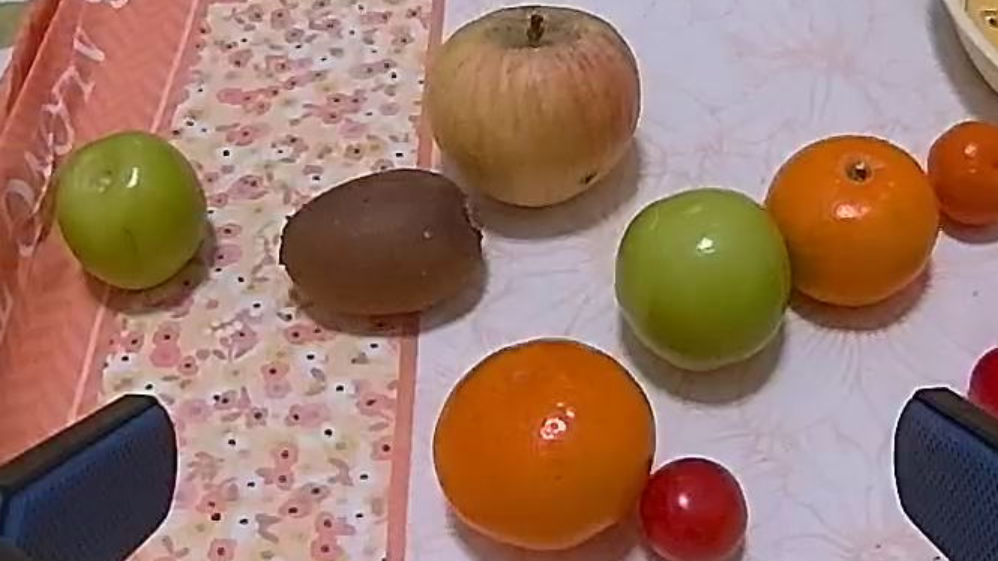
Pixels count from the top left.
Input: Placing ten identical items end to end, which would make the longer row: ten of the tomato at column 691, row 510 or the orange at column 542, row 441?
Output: the orange
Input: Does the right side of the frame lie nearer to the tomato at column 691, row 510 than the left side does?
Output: yes
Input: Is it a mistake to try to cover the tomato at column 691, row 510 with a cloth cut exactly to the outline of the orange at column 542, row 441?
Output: no
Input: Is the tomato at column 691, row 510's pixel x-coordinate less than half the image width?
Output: no
